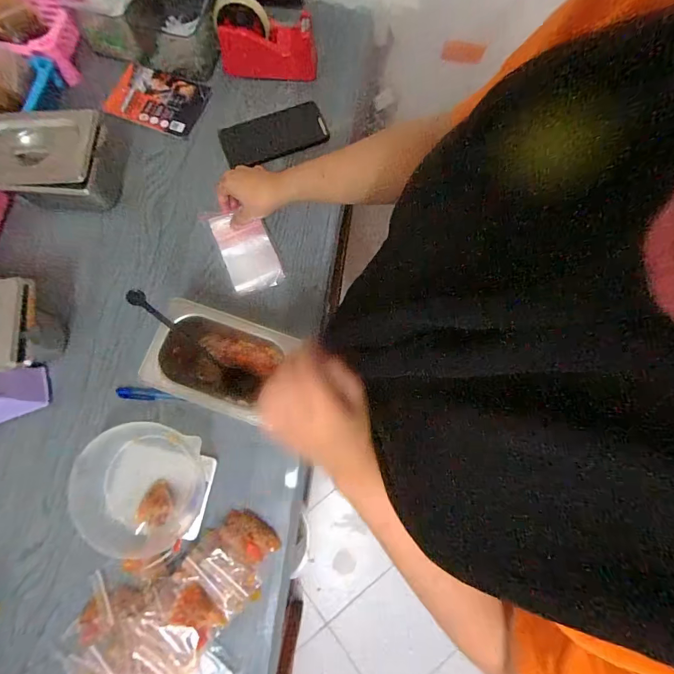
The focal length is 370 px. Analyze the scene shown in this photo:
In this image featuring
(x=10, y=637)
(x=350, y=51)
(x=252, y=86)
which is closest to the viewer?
(x=10, y=637)

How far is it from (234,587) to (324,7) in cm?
92.8

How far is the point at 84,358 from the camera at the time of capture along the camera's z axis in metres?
0.52

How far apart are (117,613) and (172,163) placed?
2.039 feet

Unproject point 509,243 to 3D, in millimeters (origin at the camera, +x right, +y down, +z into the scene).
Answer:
(129, -71, 280)

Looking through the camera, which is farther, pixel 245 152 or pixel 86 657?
pixel 245 152

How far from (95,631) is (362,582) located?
1003 millimetres

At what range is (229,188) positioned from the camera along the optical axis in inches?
19.52

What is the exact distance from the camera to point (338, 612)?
1.23 meters

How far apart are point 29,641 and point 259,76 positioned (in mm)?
886

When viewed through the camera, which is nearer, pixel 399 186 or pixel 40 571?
pixel 399 186

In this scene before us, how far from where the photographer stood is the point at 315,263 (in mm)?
566

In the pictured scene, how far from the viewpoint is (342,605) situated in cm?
122.9

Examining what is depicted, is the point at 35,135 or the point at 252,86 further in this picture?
the point at 252,86

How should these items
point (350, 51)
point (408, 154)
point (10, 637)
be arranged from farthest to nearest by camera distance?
1. point (350, 51)
2. point (10, 637)
3. point (408, 154)

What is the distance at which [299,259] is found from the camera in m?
0.56

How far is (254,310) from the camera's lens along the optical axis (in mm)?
547

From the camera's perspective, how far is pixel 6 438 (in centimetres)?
50.8

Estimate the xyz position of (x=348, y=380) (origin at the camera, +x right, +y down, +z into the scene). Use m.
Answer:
(0.009, 0.037, 0.318)

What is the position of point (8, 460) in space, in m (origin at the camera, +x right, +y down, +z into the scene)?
(-0.446, 0.166, 0.505)

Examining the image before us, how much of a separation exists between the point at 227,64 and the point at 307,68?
0.434 feet

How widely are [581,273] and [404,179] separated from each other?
233 millimetres

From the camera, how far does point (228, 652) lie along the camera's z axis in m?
0.47
